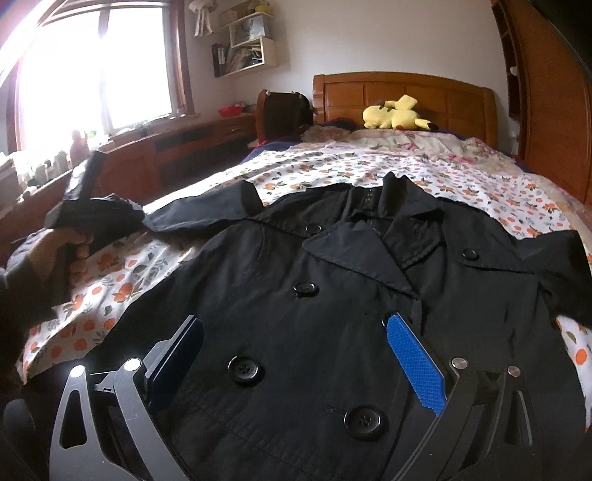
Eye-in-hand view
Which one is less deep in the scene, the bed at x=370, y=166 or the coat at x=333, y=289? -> The coat.
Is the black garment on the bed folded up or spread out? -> It is spread out across the bed.
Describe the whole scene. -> A bedroom with a wooden-headboard bed covered in a white floral sheet, with a black buttoned garment spread across it and a yellow plush toy near the headboard. A bright window is on the left above a cluttered wooden surface, and shelves hang on the wall. Gripper jaws reach in from the bottom, and a hand holding a dark device is at the left edge.
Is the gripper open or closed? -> It is open.
